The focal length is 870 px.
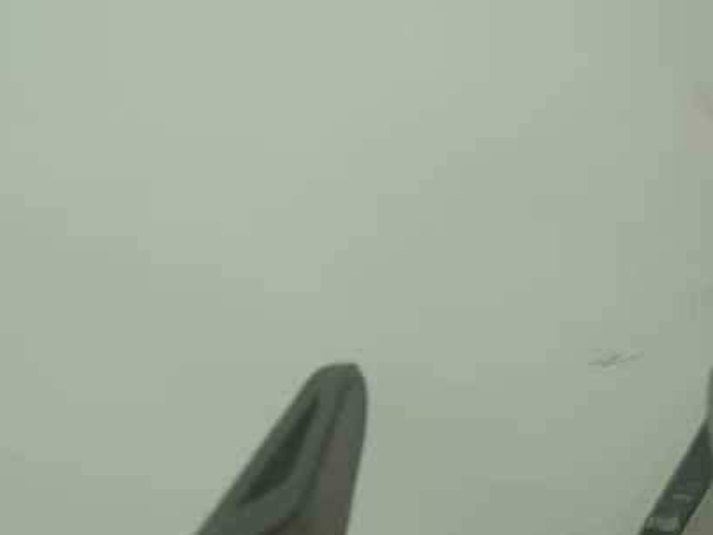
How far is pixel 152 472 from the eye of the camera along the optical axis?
875mm

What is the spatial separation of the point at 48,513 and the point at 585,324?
0.568 metres

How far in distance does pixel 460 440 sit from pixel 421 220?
0.254m

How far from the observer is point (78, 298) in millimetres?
765

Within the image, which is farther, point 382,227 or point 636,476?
point 636,476

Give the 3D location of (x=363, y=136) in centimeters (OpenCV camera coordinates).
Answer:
(0.8, -10.0, 68.4)

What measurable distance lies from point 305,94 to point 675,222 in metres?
0.322

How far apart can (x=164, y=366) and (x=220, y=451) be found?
4.44 inches

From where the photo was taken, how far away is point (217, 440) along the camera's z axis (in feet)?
2.811

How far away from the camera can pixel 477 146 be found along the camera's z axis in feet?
2.252

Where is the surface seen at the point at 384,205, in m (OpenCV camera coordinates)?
(0.025, -0.050, 0.716)

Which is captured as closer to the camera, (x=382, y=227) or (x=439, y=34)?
(x=439, y=34)

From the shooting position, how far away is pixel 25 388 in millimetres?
819

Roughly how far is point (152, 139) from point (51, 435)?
0.329 metres

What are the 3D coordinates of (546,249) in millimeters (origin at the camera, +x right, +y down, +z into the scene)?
(164, -17, 735)

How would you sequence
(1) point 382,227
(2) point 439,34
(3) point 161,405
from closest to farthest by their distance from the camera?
(2) point 439,34 → (1) point 382,227 → (3) point 161,405

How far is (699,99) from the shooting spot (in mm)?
659

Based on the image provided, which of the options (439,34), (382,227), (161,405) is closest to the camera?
(439,34)

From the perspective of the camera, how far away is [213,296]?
0.767 metres

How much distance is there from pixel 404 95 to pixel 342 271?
0.164m

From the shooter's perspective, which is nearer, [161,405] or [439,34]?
[439,34]

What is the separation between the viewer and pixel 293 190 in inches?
28.00

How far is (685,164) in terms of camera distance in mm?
689
